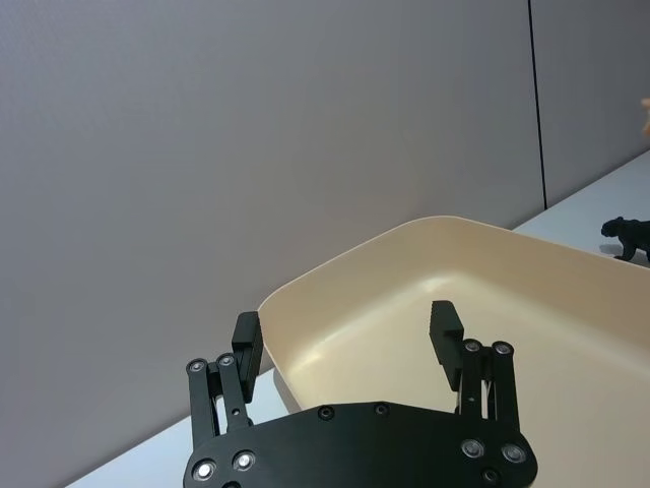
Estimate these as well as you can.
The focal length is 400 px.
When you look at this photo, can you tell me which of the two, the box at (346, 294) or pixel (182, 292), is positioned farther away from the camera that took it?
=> box at (346, 294)
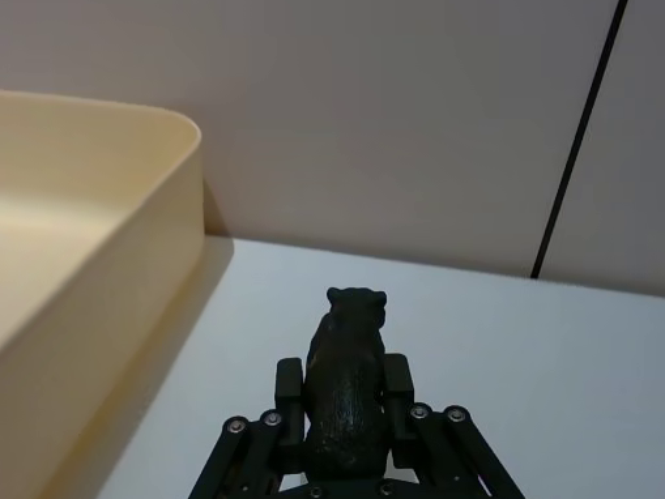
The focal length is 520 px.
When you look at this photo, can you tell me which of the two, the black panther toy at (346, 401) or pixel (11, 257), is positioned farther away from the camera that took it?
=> pixel (11, 257)
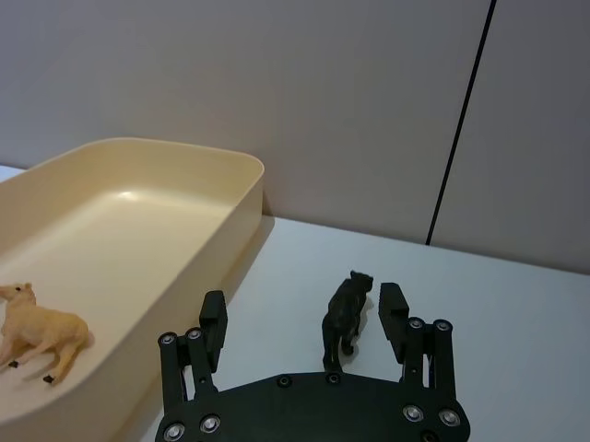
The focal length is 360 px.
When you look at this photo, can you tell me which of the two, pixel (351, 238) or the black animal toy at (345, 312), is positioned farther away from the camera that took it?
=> pixel (351, 238)
